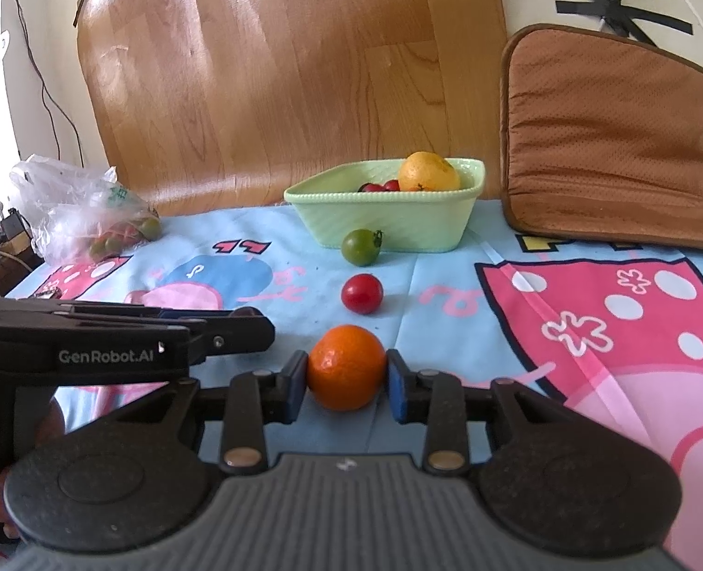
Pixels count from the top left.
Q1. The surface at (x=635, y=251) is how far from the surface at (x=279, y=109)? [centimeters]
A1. 45.4 centimeters

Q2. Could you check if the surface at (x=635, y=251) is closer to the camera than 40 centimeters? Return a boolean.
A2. true

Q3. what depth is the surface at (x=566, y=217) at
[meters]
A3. 0.264 meters

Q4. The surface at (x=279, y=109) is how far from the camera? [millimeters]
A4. 428 millimeters

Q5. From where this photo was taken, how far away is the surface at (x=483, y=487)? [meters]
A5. 0.048 meters

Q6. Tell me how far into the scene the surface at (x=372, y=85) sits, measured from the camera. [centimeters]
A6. 37.9 centimeters

